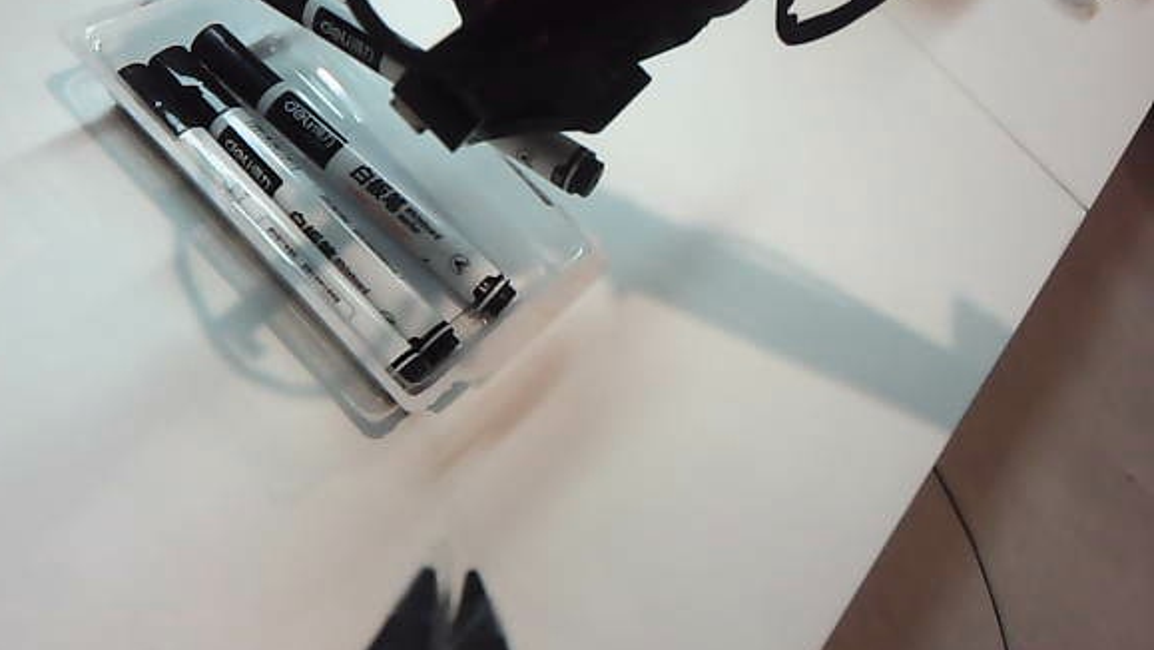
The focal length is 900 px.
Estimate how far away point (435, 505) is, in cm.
28.9
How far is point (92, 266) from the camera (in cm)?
28.4
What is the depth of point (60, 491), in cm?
24.9
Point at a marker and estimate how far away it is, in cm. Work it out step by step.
Pixel: (341, 164)
Edges: (193, 41), (499, 312)
Size in the image = sqrt((499 - 193)**2 + (312 - 41)**2) = 409 px
Physical size ~ 14.4 cm
Depth = focal length * physical size / size in the image = 900 * 14.4 / 409 = 31.7 cm
